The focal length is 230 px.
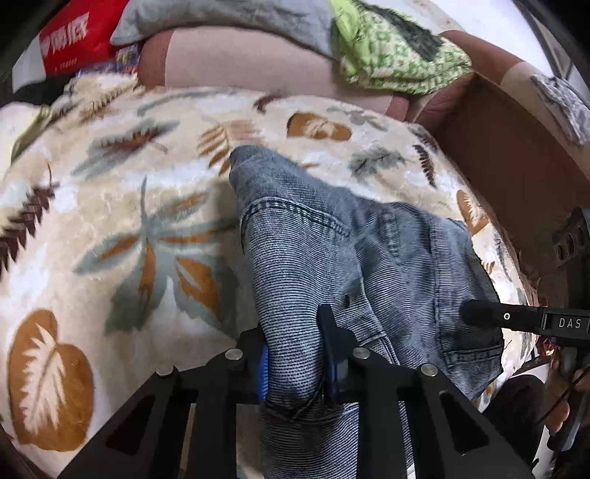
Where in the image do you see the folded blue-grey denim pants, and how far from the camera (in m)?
(332, 250), 0.140 m

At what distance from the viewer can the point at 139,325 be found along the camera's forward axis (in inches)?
4.90

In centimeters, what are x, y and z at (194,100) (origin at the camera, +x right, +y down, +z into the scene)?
(-18.3, -28.0, 31.7)

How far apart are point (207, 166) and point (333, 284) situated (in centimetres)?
19.1

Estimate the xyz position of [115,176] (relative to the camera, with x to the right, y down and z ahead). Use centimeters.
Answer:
(-19.6, -8.4, 18.2)

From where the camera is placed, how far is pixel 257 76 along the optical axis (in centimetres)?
41.6

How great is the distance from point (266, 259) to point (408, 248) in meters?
0.120

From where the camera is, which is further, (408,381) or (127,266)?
(127,266)

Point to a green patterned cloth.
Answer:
(391, 47)

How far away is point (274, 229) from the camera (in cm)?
12.0

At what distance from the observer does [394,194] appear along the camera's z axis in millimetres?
294

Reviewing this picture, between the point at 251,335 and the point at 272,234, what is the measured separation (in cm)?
5.3

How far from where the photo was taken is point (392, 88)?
0.452 meters

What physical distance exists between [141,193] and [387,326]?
0.241 metres

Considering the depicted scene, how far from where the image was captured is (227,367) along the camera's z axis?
0.070m

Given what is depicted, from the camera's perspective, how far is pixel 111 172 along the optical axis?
182 millimetres

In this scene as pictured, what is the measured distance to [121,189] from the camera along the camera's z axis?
0.574 feet

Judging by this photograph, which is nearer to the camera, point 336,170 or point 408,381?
point 408,381

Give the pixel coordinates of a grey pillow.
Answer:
(221, 18)

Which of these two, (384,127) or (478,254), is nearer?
(478,254)
